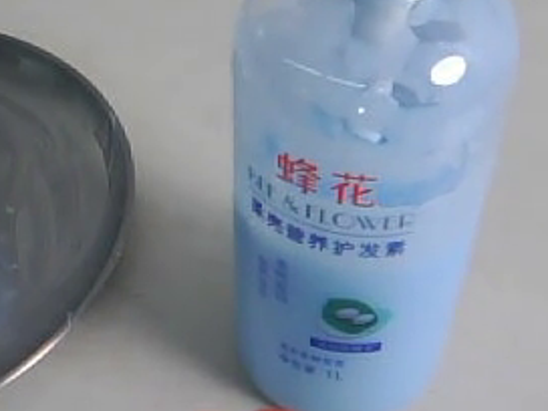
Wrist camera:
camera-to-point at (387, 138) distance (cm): 28.8
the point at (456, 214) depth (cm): 32.2
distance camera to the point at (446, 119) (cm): 28.9
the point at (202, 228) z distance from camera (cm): 47.7
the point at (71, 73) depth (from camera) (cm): 51.3
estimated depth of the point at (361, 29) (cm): 28.2
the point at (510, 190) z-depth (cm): 49.4
